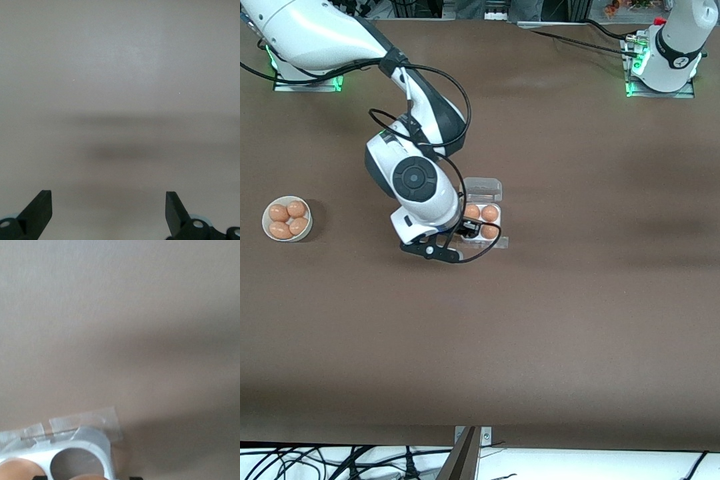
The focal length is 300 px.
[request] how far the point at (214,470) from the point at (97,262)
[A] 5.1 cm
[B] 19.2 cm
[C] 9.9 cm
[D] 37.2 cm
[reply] B
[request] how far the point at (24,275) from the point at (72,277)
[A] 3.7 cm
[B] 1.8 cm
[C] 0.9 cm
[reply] A
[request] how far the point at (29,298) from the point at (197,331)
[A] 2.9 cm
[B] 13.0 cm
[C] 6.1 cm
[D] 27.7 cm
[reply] B
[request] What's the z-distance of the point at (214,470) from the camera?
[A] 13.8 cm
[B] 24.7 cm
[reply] B
